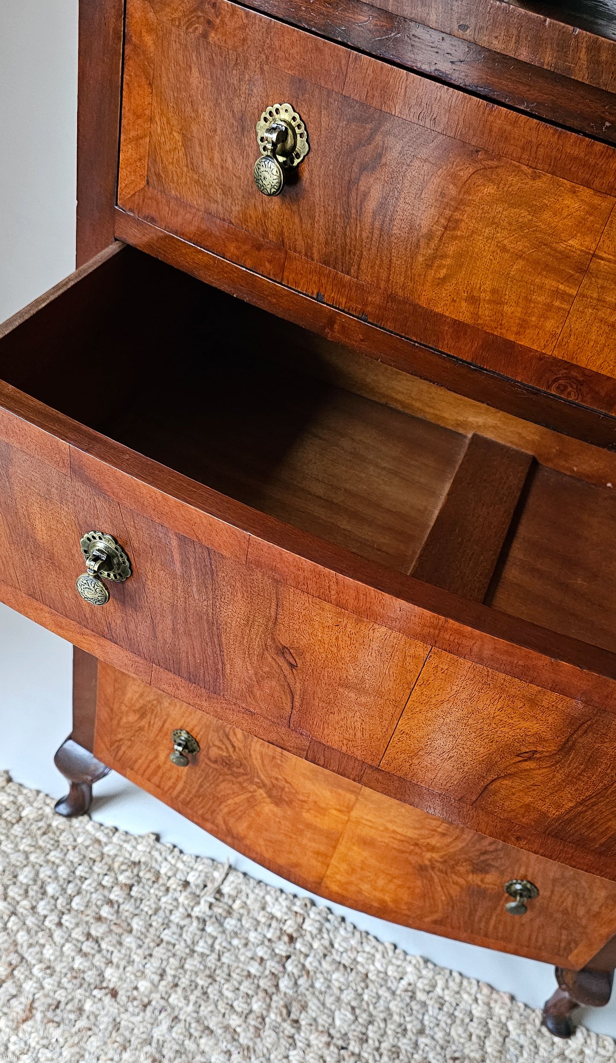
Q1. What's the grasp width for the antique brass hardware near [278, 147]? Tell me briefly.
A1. Maybe 0.04 m.

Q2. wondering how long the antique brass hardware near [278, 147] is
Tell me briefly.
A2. Best guess, 0.07 m.

